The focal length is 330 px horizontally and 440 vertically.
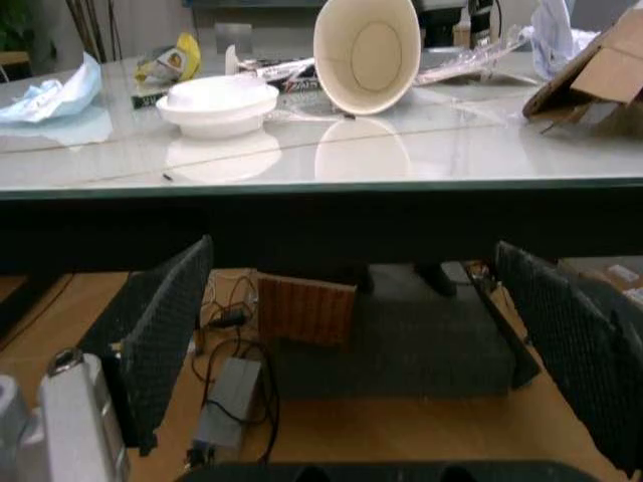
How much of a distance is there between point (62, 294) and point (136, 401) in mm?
1787

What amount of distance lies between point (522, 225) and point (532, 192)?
1.6 centimetres

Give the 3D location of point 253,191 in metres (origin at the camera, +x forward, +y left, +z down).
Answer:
(0.173, 0.034, -0.020)

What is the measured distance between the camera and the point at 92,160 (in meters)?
0.205

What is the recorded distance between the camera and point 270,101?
24.9 cm

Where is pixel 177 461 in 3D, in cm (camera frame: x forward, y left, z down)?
(90.1, 39.7, 46.9)

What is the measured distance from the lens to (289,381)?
3.372ft

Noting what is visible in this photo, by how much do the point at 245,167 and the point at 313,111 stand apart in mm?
127

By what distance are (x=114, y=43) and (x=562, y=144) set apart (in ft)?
8.617

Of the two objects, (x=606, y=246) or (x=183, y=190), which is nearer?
(x=183, y=190)

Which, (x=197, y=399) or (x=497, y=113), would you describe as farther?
(x=197, y=399)

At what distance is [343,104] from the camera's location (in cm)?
28.9

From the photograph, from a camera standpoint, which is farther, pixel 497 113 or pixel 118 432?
pixel 497 113

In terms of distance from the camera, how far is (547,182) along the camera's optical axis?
17.6 cm

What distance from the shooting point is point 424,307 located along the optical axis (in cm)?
119.9

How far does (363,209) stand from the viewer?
0.586ft

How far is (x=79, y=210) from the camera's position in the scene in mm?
173

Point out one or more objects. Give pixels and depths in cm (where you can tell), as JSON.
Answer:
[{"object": "white lid", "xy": [216, 99]}, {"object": "cup", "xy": [367, 54], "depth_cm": 29.1}]
